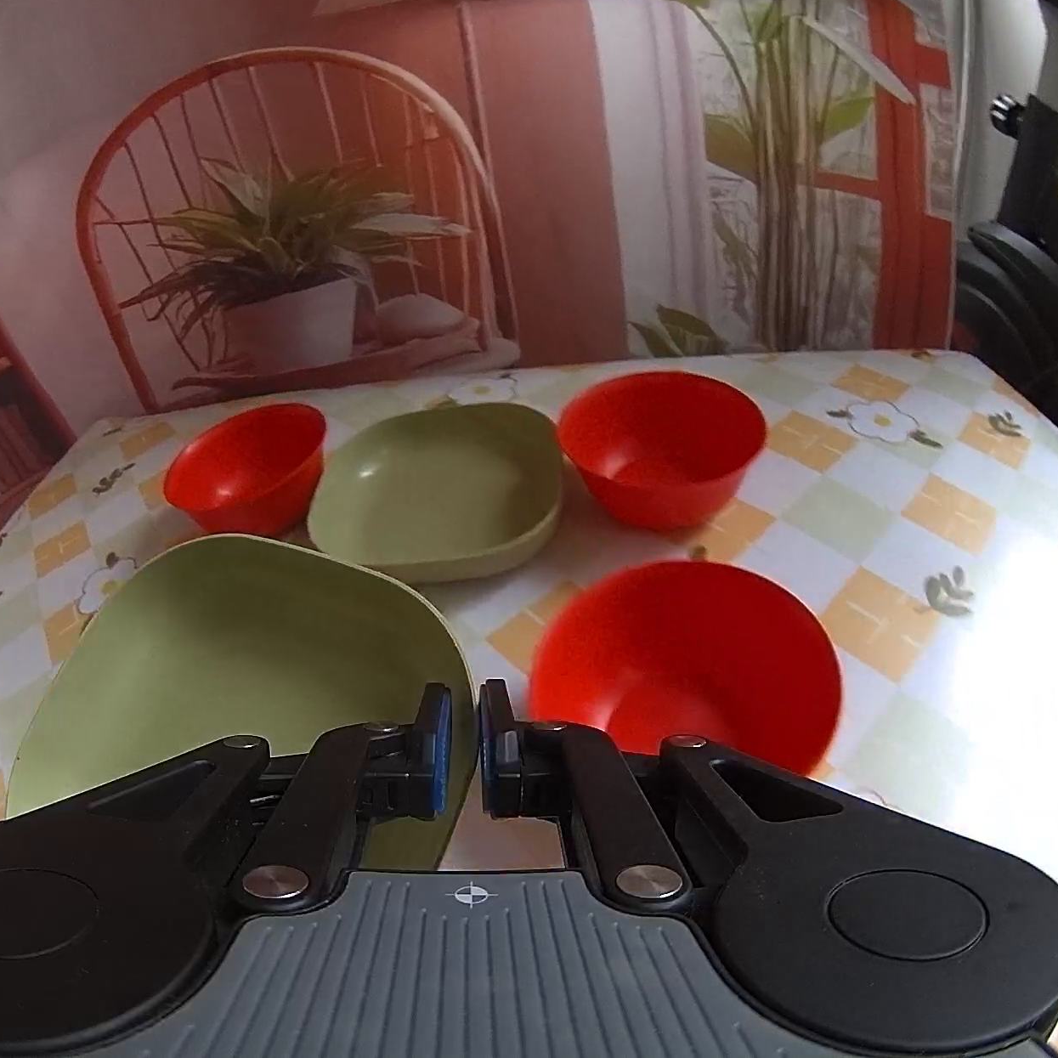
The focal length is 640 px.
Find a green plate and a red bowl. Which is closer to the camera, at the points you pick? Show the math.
Green plate: at (452, 492), depth ≈ 41.6 cm
Red bowl: at (679, 645), depth ≈ 27.8 cm
Comparison: 27.8 < 41.6
Answer: red bowl
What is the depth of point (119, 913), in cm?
4.6
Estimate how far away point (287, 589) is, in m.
0.177
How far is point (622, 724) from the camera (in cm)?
27.1
